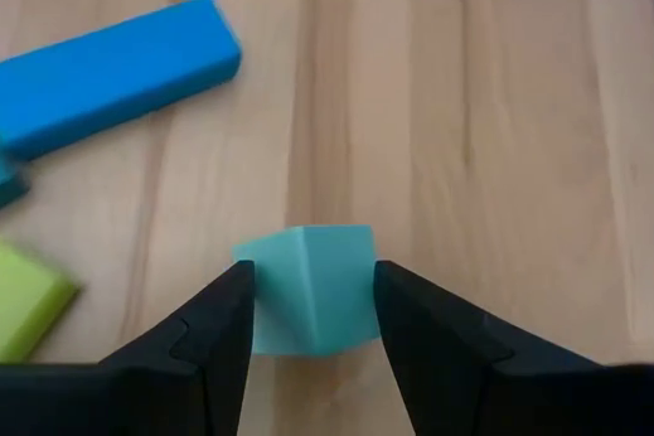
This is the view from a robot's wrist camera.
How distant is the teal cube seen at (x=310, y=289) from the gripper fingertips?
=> About 16 mm
